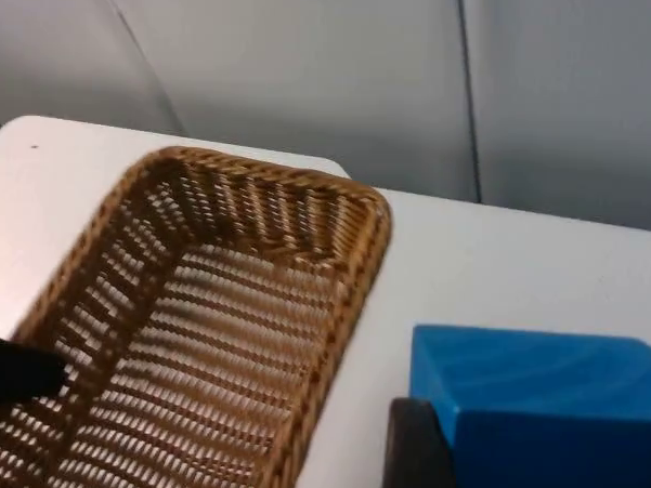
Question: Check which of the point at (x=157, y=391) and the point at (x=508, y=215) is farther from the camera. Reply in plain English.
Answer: The more distant is the point at (x=508, y=215).

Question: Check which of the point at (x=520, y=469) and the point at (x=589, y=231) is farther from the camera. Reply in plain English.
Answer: The more distant is the point at (x=589, y=231).

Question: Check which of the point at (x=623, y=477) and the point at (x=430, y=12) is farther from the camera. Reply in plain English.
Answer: The more distant is the point at (x=430, y=12).

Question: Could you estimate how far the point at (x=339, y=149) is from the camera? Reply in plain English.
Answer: That's 78.6 centimeters.

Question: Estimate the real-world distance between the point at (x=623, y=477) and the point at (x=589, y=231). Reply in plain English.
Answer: I'd say 55.0 centimeters.

